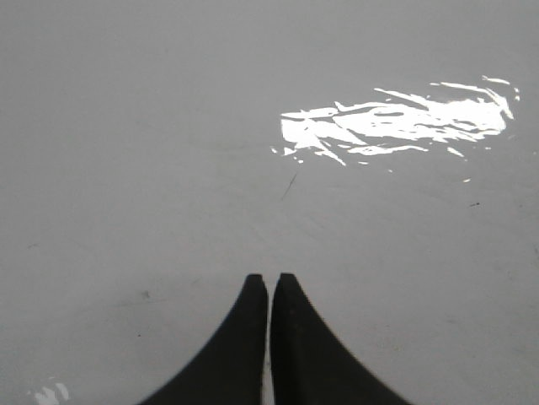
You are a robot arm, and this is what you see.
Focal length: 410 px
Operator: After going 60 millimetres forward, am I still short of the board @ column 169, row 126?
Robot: Yes
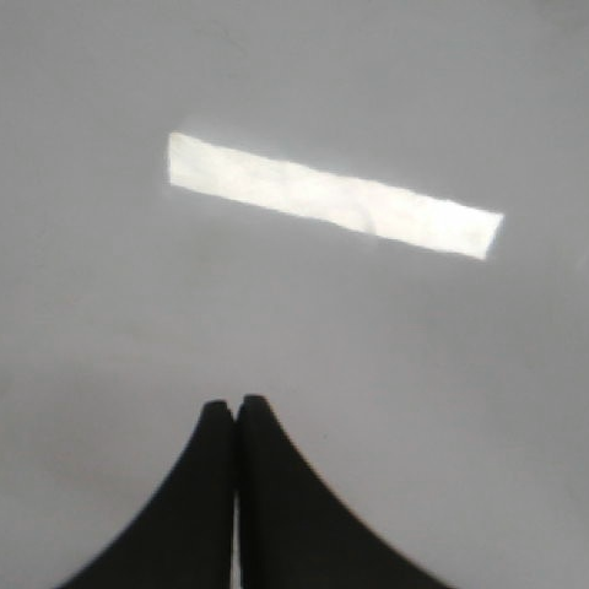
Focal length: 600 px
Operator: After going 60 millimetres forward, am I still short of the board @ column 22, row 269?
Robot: Yes
